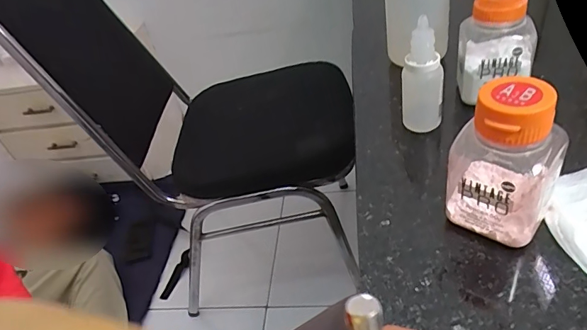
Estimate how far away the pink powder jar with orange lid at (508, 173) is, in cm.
19.5
